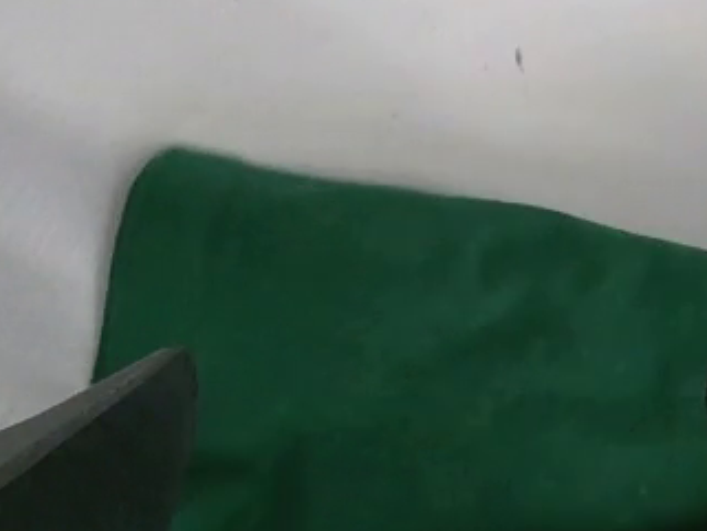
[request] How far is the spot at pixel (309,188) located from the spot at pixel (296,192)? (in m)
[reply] 0.005 m.
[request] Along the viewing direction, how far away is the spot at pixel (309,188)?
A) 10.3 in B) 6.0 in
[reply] A
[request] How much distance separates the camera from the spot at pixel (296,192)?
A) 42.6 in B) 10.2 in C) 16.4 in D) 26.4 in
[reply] B
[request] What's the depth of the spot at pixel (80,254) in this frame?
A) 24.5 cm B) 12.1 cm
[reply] A
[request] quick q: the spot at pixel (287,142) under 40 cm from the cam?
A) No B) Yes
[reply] B
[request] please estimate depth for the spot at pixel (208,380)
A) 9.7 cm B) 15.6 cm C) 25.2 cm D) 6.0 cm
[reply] C
